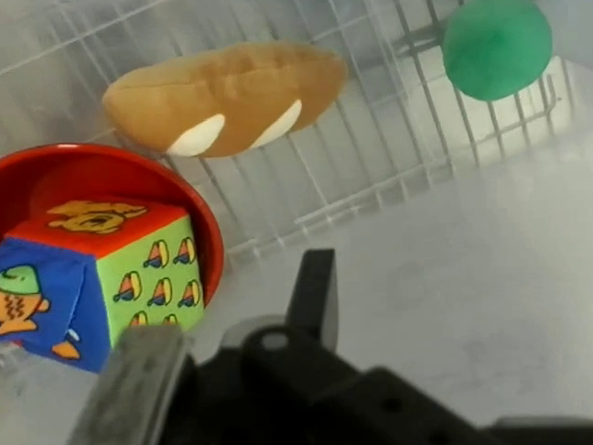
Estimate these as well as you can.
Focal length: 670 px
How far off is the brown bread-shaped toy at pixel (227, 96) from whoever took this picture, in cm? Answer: 39.9
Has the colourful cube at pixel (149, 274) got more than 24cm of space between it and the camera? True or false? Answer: true
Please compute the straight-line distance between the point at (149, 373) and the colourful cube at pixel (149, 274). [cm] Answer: 31.3
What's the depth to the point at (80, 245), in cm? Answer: 39.1
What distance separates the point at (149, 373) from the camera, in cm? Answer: 10.9
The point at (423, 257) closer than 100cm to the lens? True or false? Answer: true
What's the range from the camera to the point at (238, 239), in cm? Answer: 51.3
